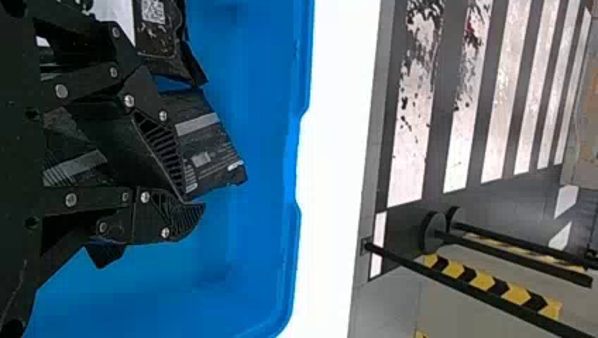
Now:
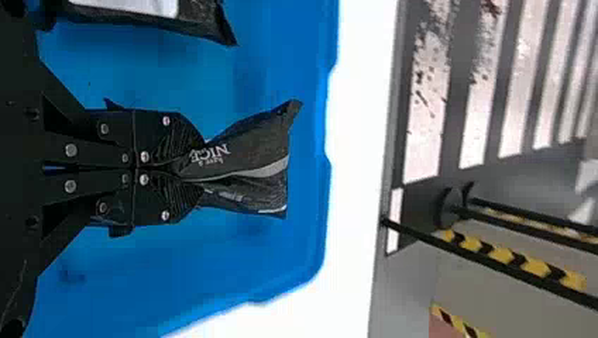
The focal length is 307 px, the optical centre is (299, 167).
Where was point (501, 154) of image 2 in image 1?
[483, 179]
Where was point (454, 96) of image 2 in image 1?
[438, 122]
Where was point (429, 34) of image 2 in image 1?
[414, 62]
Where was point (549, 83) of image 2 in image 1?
[527, 112]
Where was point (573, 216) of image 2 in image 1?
[552, 241]
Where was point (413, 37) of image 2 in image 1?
[400, 64]
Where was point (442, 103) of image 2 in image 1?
[426, 129]
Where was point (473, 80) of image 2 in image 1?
[456, 108]
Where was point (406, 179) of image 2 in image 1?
[390, 203]
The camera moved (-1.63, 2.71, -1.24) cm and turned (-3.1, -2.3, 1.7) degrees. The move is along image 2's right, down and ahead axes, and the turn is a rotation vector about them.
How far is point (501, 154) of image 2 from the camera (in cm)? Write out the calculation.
In image 1: (483, 179)
Lens distortion: small
With the camera's turn undone = (483, 179) rotated by (3.1, 2.3, -1.7) degrees = (500, 157)
Parallax in y = 157 − 154 = 3 px, too small to triangulate
Estimated depth ≈ 274.2 cm
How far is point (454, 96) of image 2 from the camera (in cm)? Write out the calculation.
In image 1: (438, 122)
Lens distortion: small
With the camera's turn undone = (438, 122) rotated by (3.1, 2.3, -1.7) degrees = (453, 99)
Parallax in y = 99 − 96 = 3 px, too small to triangulate
Estimated depth ≈ 204.1 cm
